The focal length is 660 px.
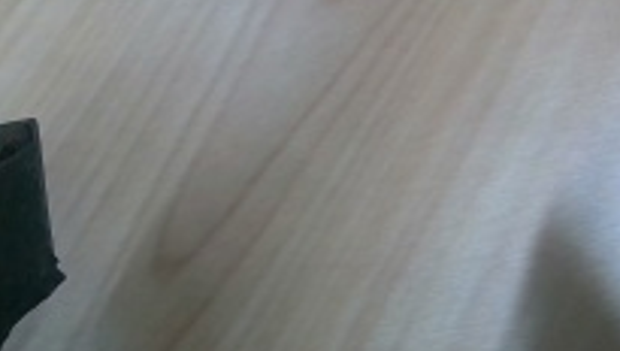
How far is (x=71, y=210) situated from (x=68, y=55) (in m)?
0.03

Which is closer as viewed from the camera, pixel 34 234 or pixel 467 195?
pixel 34 234

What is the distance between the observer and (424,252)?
0.369 feet

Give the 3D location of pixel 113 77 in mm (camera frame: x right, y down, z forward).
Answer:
(-37, -19, 123)

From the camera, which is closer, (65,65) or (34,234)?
(34,234)

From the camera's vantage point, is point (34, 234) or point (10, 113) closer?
point (34, 234)

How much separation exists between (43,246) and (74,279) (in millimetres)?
25

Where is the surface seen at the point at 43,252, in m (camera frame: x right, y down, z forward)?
(-0.036, 0.010, 0.089)

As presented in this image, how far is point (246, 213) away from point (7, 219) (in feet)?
0.14

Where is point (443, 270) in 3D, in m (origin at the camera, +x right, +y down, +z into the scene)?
(0.022, 0.016, 0.112)

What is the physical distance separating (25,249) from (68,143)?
3.9 centimetres

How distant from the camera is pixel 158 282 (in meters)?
0.11

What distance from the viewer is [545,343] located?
10.8cm

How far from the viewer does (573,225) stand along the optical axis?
0.11 meters

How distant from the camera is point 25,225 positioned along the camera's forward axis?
83 millimetres

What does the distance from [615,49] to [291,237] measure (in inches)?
2.76

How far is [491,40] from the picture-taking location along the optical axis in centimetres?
12.3

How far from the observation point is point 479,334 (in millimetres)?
109

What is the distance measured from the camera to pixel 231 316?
0.360 ft

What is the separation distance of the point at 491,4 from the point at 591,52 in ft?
0.07

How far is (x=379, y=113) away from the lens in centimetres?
12.0
